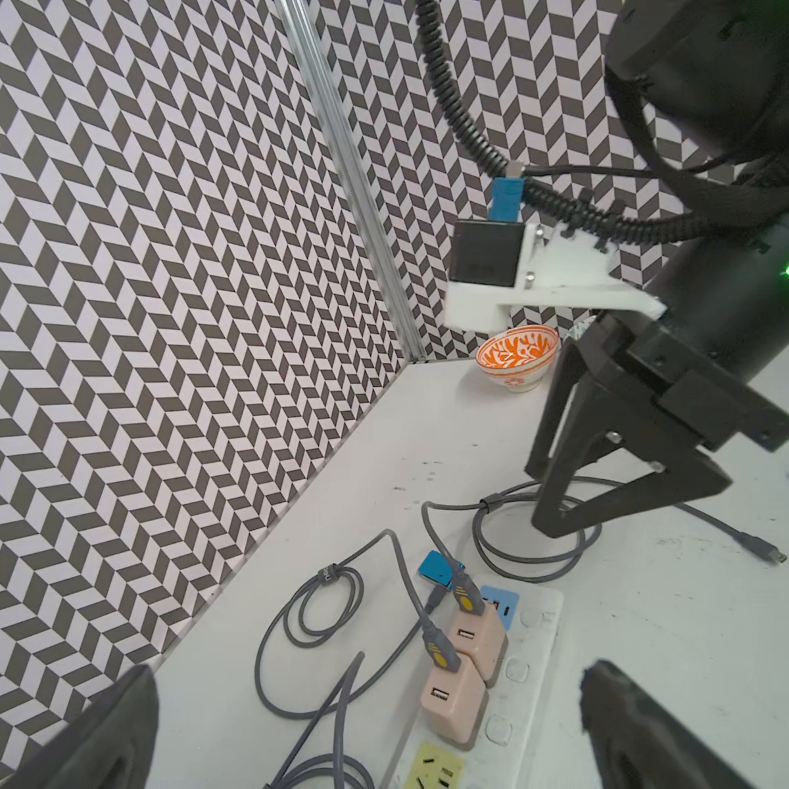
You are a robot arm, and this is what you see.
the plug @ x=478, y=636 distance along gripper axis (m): 0.159
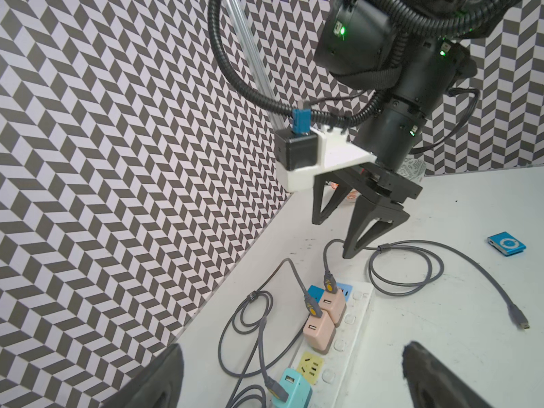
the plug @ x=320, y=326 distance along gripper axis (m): 0.164
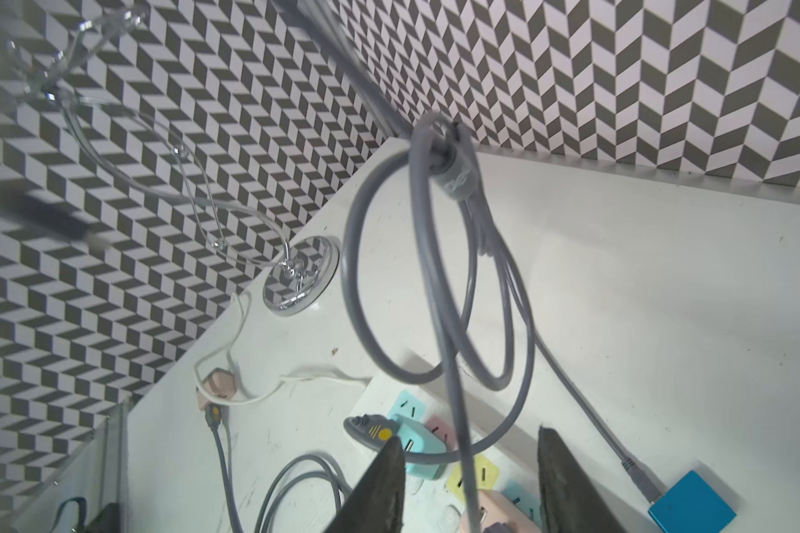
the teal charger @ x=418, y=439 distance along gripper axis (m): 0.101
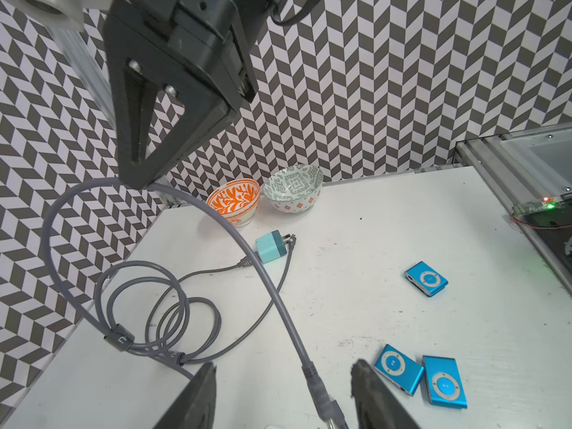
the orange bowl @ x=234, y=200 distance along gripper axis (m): 0.429
